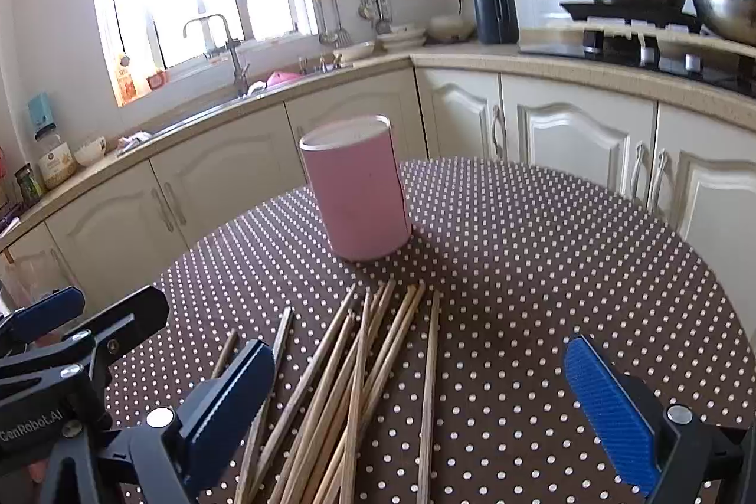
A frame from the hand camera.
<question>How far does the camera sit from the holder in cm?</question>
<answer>29.5</answer>
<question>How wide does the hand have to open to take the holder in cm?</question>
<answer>7.7</answer>
